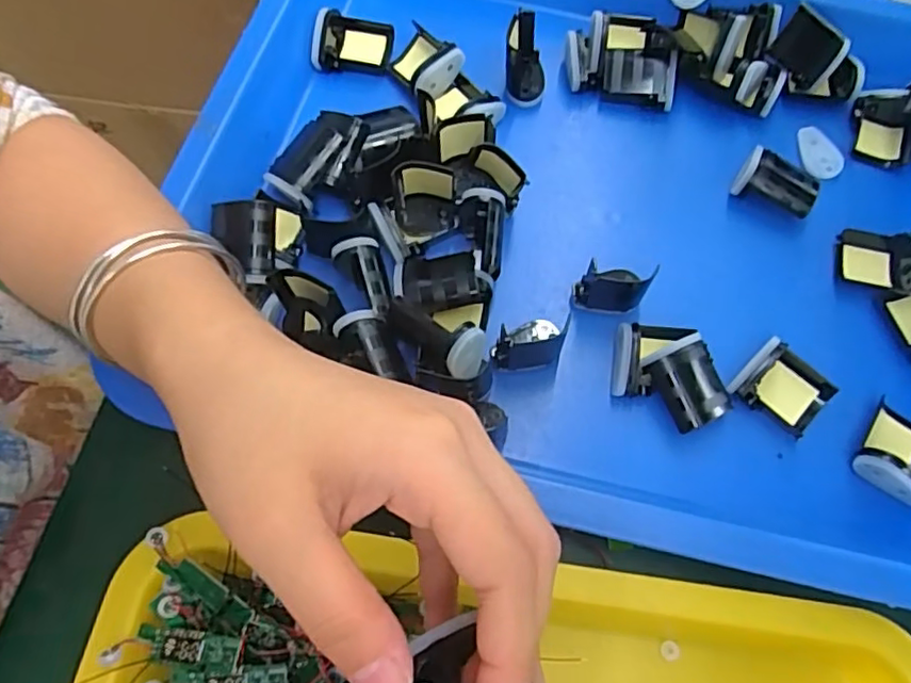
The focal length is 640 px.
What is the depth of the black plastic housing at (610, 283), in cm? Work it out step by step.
Edge pixels: (575, 283), (647, 291)
Real size ≈ 3.7 cm
Apparent size = √((647 - 575)² + (291 - 283)²) = 72 px
Depth = focal length × real size / apparent size = 640 × 3.7 / 72 = 32.9 cm
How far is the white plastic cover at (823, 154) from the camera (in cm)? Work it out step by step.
Edge pixels: (796, 133), (839, 176)
Real size ≈ 3.5 cm
Apparent size = √((839 - 796)² + (176 - 133)²) = 61 px
Depth = focal length × real size / apparent size = 640 × 3.5 / 61 = 36.7 cm
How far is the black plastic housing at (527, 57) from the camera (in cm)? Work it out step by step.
Edge pixels: (523, 8), (525, 106)
Real size ≈ 5.7 cm
Apparent size = √((525 - 523)² + (106 - 8)²) = 98 px
Depth = focal length × real size / apparent size = 640 × 5.7 / 98 = 37.2 cm
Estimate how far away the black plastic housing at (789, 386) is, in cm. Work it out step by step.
Edge pixels: (748, 361), (815, 418)
Real size ≈ 4.3 cm
Apparent size = √((815 - 748)² + (418 - 361)²) = 88 px
Depth = focal length × real size / apparent size = 640 × 4.3 / 88 = 31.3 cm
